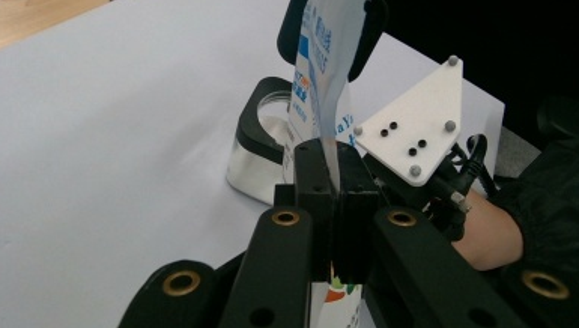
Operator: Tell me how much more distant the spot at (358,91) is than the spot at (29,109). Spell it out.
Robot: Fourteen centimetres
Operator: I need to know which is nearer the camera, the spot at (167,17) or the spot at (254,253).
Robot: The spot at (254,253)
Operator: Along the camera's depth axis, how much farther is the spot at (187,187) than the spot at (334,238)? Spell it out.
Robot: Twenty centimetres
